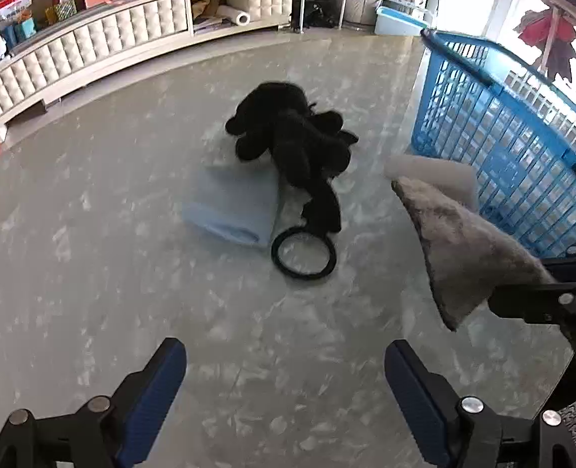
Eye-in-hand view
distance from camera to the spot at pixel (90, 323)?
About 19.1cm from the camera.
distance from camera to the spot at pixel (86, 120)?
About 32.8cm from the camera.
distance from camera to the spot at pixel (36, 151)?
About 29.7cm from the camera.
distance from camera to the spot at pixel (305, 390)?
About 18.0cm from the camera.
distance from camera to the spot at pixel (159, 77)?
About 38.7cm from the camera.
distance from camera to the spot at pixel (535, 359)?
About 19.0cm from the camera.
